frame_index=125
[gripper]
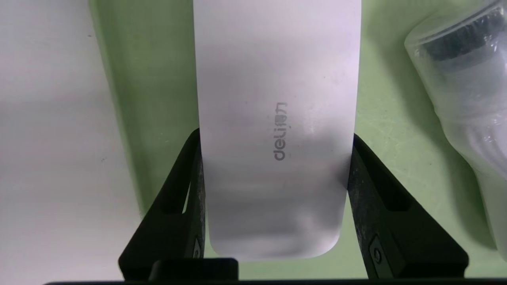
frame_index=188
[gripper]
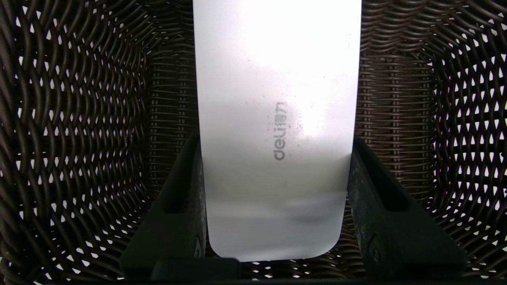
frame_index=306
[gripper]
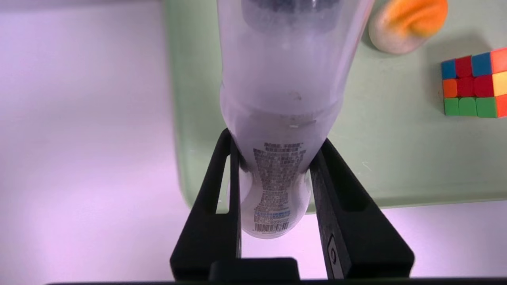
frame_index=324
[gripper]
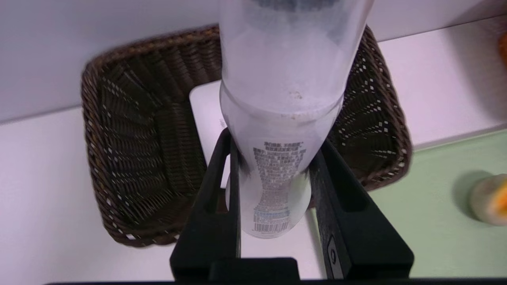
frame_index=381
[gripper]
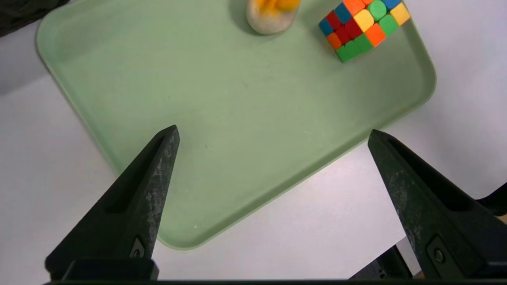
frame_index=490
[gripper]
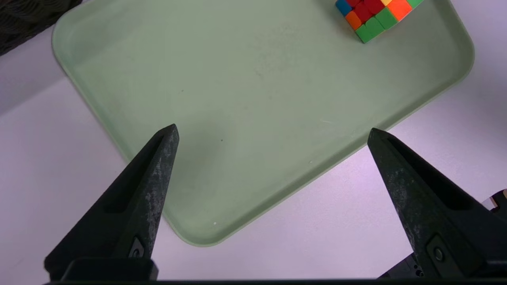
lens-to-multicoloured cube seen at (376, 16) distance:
24.0 cm
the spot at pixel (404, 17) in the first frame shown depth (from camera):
12.1 cm
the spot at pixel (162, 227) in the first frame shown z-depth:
7.8 cm
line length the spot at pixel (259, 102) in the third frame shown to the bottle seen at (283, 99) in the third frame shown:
1.1 cm
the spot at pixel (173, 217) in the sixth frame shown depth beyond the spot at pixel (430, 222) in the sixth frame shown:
18.5 cm
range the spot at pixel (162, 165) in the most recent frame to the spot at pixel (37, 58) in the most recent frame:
25.2 cm
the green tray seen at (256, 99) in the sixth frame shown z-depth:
27.1 cm
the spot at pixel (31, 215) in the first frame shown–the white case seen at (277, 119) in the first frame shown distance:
14.8 cm
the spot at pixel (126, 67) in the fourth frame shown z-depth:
27.4 cm
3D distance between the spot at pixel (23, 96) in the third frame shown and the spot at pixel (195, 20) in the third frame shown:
19.2 cm
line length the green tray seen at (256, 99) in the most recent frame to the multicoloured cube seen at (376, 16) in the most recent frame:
13.8 cm
